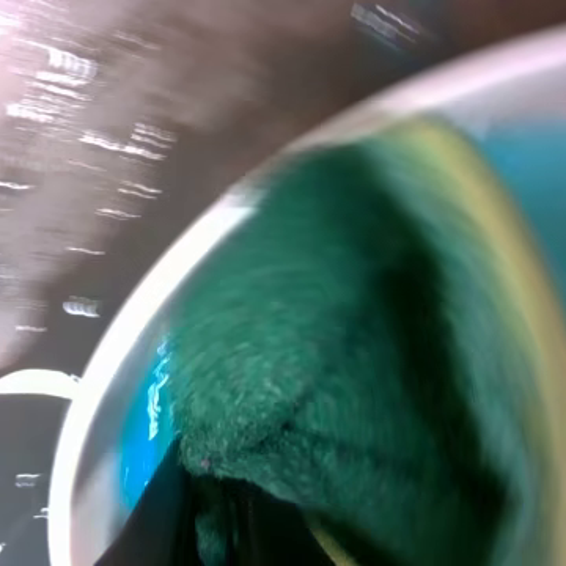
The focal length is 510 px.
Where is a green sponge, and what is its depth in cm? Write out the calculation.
Position in the image: (357, 356)
Endpoints: (175, 357), (534, 340)
Size in the image = √((534 - 175)² + (357 - 340)²) = 359 px
Physical size ≈ 6.2 cm
Depth = focal length · physical size / size in the image = 510 · 6.2 / 359 = 8.8 cm
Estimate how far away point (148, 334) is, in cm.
9.0
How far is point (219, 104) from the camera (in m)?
0.087
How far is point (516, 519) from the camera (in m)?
0.096
